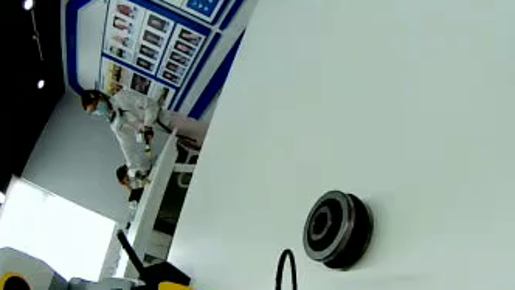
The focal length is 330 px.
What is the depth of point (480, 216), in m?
0.115
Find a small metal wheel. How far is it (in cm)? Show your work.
Location: (338, 224)
Opposite edges: (324, 263), (352, 195)
Size in the image = sqrt((352 - 324)**2 + (263 - 195)**2) = 74 px
Physical size ~ 4.0 cm
Depth = focal length * physical size / size in the image = 330 * 4.0 / 74 = 17.8 cm
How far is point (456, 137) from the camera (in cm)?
14.3
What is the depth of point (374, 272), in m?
0.155
